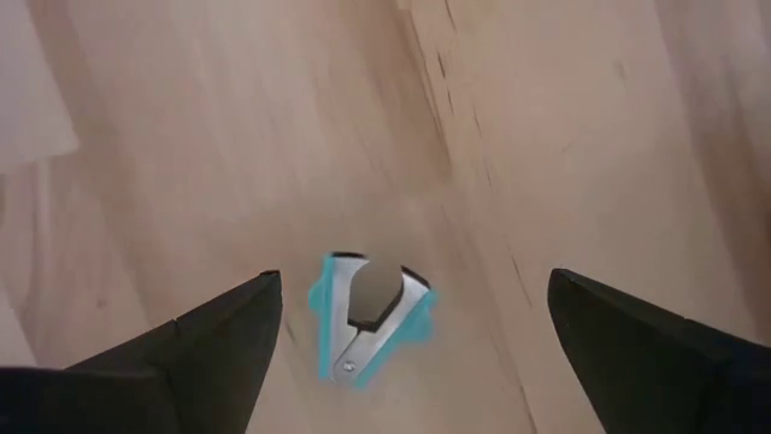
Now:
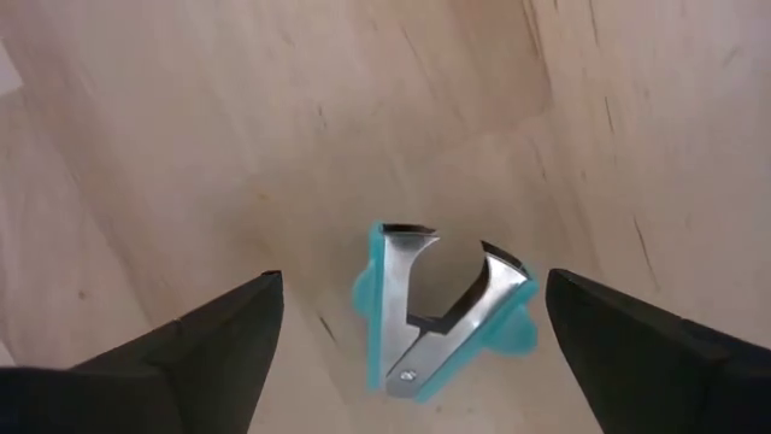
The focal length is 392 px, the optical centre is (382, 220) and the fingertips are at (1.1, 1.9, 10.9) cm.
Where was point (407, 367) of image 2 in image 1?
[348, 359]
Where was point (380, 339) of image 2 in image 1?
[328, 337]
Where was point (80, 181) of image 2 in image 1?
[110, 215]
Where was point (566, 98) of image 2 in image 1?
[462, 173]
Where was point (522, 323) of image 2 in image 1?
[426, 324]
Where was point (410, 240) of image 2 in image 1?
[351, 262]
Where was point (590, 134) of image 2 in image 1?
[479, 197]
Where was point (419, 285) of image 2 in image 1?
[356, 296]
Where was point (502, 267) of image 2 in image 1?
[413, 282]
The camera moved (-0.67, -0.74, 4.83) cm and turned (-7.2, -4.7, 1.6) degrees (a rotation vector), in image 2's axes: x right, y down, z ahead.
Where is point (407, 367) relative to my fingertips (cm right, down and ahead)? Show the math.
Same point in image 1: (348, 359)
Lens distortion: small
With the camera's turn undone = (348, 359) rotated by (7.2, 4.7, -1.6) degrees = (384, 306)
Parallax in y = 306 - 367 = -61 px
Pixels from centre = 306 - 220 = 86 px
Depth = (focal length * move down - pixels from centre * move ahead) / parallax = (392 * (-0.74) - 86 * 4.83) / (-61) = (-290.08 - 415.38) / (-61) = -705.46 / (-61) = 11.6 cm
Right of the camera = (x - centre x) * depth / focal length = (407 - 382) * 11.6 / 392 = 0.7 cm
Down from the camera = (y - centre y) * depth / focal length = (367 - 220) * 11.6 / 392 = 4.4 cm
Offset = (right, down, depth) - fingertips = (0.7, 4.4, 11.6) - (1.1, 1.9, 10.9) = (-0.4, 2.5, 0.7) cm
Between the fingers? no
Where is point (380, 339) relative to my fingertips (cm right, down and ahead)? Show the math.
Same point in image 1: (328, 337)
Lens distortion: small
With the camera's turn undone = (328, 337) rotated by (7.2, 4.7, -1.6) degrees = (364, 285)
Parallax in y = 285 - 339 = -54 px
Pixels from centre = 285 - 220 = 65 px
Depth = (focal length * move down - pixels from centre * move ahead) / parallax = (392 * (-0.74) - 65 * 4.83) / (-54) = (-290.08 - 313.95) / (-54) = -604.03 / (-54) = 11.2 cm
Right of the camera = (x - centre x) * depth / focal length = (380 - 382) * 11.2 / 392 = -0.1 cm
Down from the camera = (y - centre y) * depth / focal length = (339 - 220) * 11.2 / 392 = 3.4 cm
Offset = (right, down, depth) - fingertips = (-0.1, 3.4, 11.2) - (1.1, 1.9, 10.9) = (-1.2, 1.5, 0.3) cm
Between the fingers? maybe
